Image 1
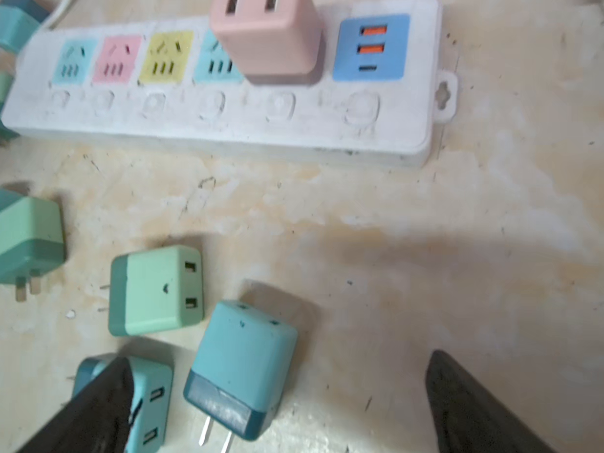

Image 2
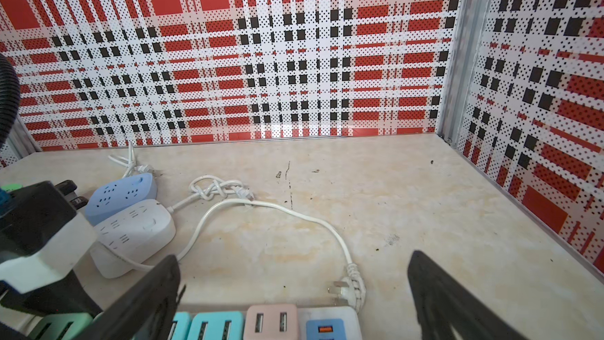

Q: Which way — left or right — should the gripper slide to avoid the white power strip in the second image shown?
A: Right
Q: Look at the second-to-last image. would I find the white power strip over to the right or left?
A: Left
